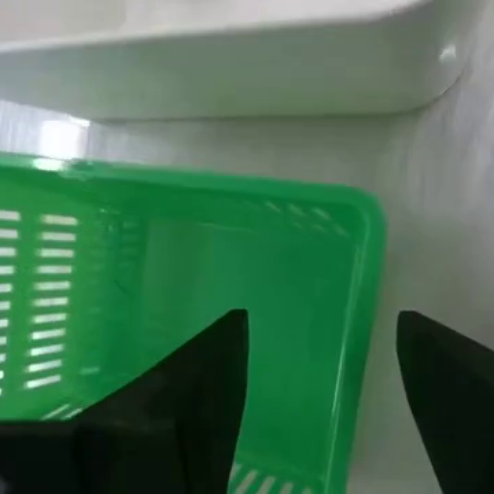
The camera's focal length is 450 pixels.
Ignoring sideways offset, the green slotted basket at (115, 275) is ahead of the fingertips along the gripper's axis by 8.4 centimeters.
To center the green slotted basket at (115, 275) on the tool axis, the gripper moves 8.5 centimeters left and 2.2 centimeters down.
